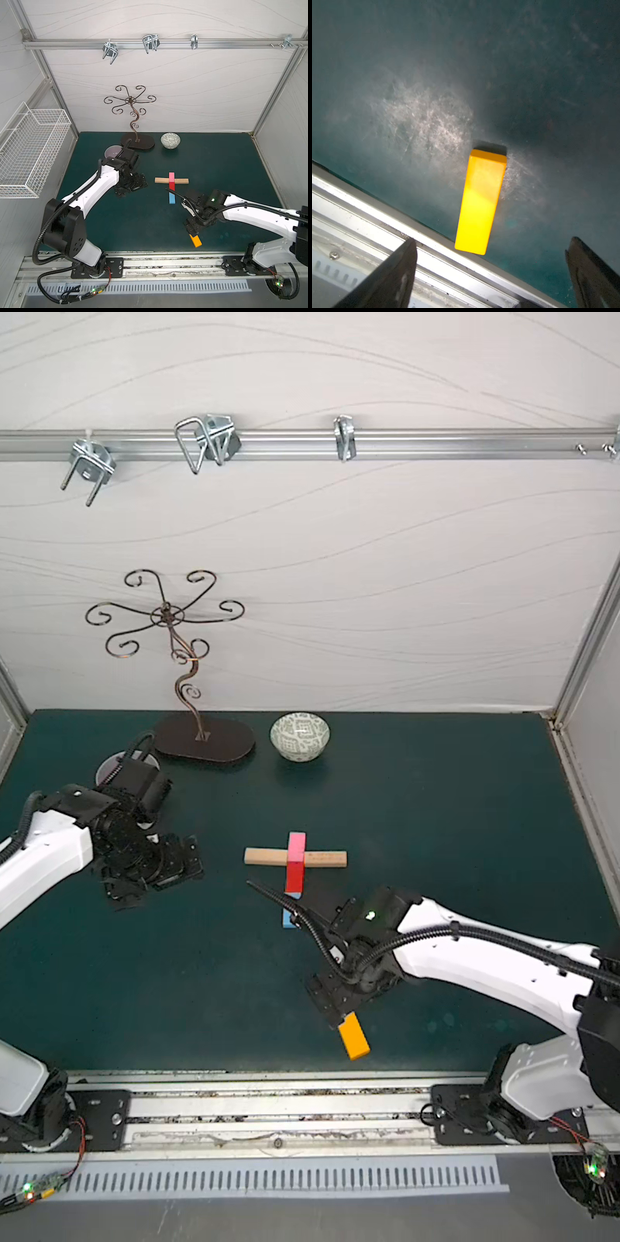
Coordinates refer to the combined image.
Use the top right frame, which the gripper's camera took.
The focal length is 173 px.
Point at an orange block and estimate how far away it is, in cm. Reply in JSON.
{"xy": [482, 203], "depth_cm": 14.6}
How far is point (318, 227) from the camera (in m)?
0.18
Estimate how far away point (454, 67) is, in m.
0.13
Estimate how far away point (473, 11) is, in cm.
11.5
